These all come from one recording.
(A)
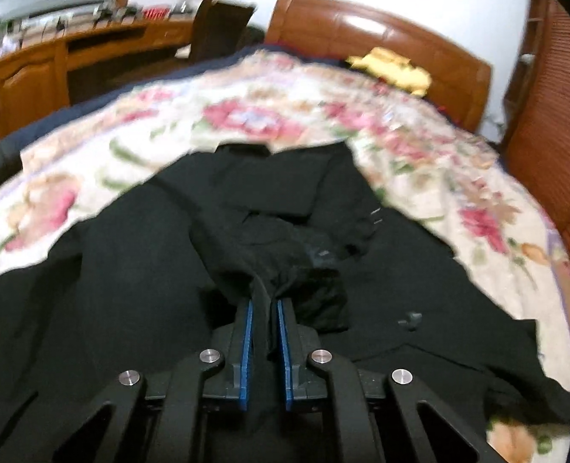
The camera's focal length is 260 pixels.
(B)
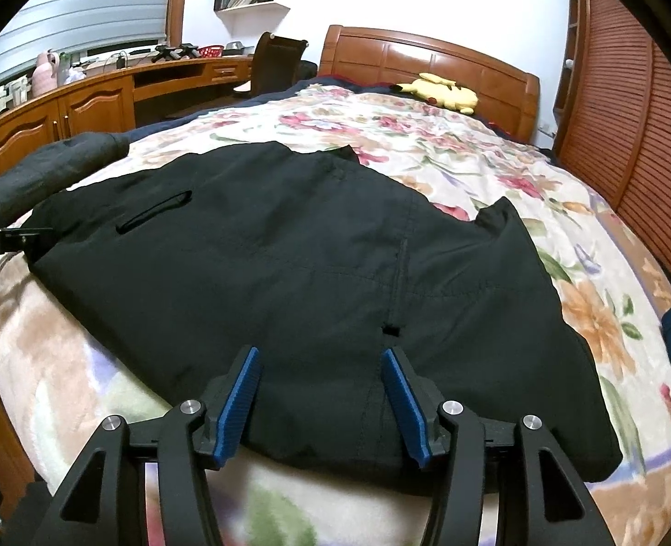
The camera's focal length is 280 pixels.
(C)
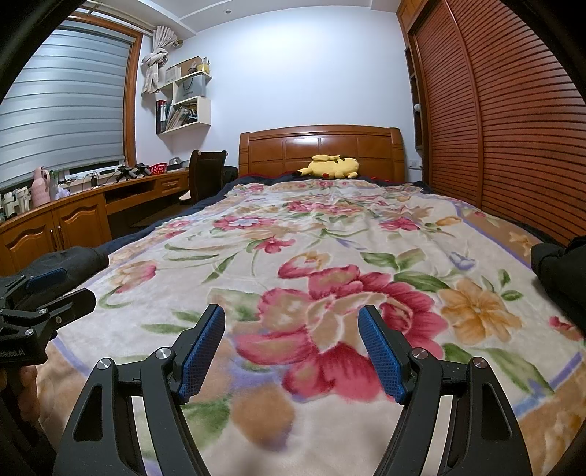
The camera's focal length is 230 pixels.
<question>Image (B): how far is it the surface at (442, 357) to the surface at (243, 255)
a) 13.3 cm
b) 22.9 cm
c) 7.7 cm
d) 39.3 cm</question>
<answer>a)</answer>
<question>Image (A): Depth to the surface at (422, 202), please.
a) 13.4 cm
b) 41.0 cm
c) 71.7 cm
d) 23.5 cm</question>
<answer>b)</answer>
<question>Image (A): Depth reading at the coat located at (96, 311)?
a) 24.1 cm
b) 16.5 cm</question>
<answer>b)</answer>
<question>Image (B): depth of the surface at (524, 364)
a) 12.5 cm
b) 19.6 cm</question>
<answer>a)</answer>
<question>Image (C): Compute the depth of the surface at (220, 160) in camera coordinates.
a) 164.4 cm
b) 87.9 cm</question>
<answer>a)</answer>
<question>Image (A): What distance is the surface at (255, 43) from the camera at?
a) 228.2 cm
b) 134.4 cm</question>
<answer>b)</answer>
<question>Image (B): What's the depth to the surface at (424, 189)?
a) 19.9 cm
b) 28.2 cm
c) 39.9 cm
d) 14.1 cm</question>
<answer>c)</answer>
